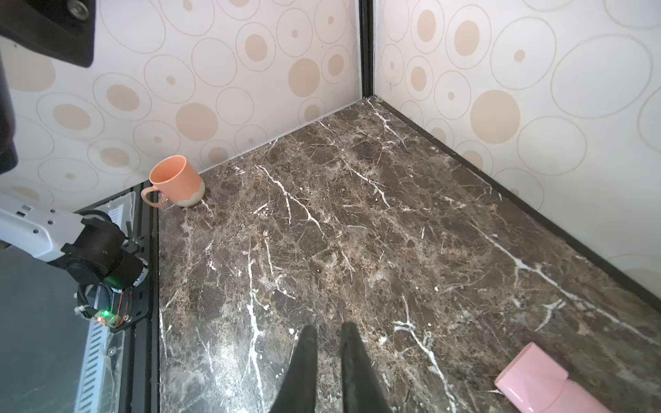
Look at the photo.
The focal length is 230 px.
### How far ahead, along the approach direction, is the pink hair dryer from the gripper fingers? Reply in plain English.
The gripper's remaining advance to be level with the pink hair dryer is 3.8 in.

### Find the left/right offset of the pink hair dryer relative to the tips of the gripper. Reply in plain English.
Centering the tool tip on the pink hair dryer calls for a sideways translation of 9.5 in to the right.

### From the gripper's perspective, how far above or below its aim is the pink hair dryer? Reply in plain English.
Measured in the wrist cam image, the pink hair dryer's vertical distance from the end effector's aim line is 8.3 in down.

